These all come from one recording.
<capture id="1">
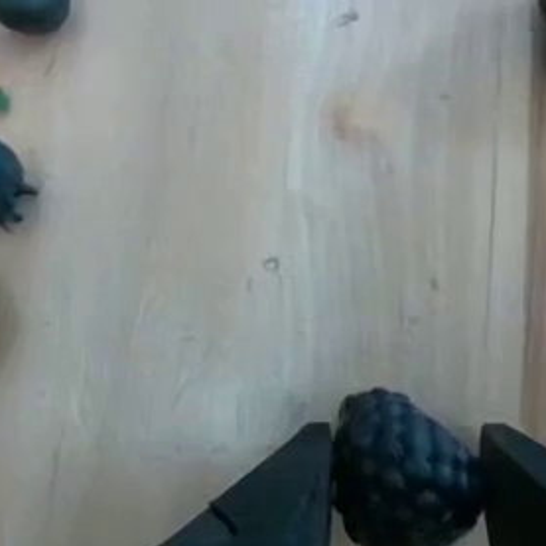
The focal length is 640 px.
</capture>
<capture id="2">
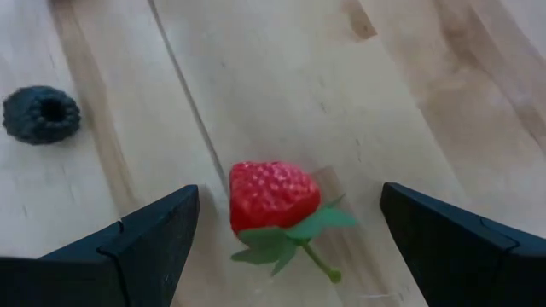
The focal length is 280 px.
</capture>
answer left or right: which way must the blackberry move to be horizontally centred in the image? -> right
